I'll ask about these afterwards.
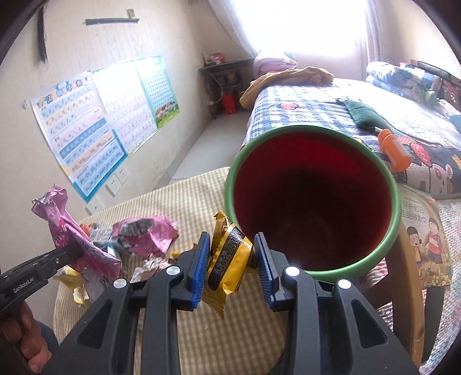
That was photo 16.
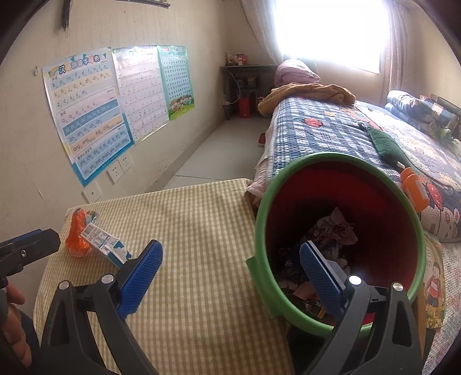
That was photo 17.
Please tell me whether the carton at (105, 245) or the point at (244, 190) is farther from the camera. The point at (244, 190).
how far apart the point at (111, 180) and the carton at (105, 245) 26.5 in.
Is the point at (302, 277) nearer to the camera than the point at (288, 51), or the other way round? The point at (302, 277).
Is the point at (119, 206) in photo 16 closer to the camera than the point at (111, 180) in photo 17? Yes.
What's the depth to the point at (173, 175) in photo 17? 51.2 in.
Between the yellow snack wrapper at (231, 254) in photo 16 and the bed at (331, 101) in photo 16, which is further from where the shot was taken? The bed.
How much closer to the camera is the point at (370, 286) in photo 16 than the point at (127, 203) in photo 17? 9.0 in.
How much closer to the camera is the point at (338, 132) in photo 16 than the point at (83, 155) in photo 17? 13.0 in.
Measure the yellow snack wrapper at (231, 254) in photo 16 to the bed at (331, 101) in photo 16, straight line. 34.6 in.
